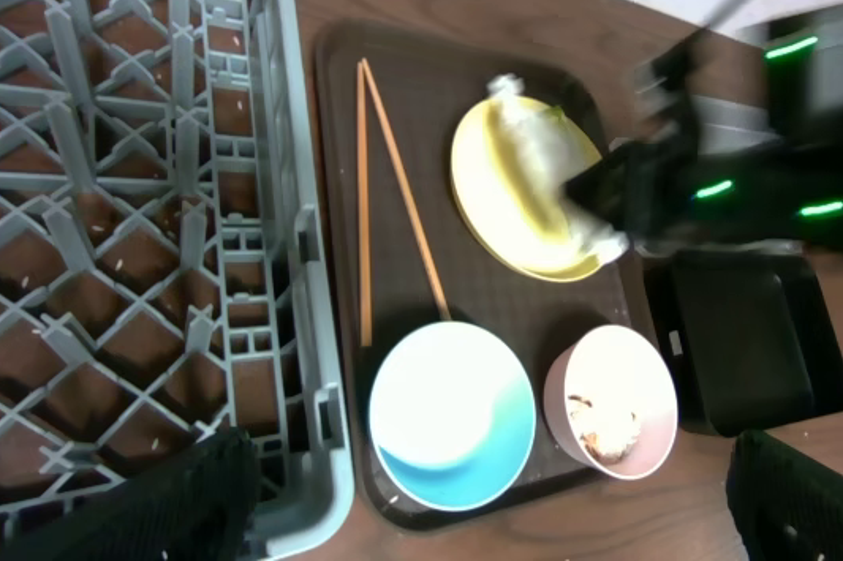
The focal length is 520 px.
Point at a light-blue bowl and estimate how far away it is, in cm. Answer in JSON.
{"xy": [449, 419], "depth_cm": 37.4}
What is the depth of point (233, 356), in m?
0.309
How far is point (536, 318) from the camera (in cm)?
44.6
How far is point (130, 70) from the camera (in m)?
0.322
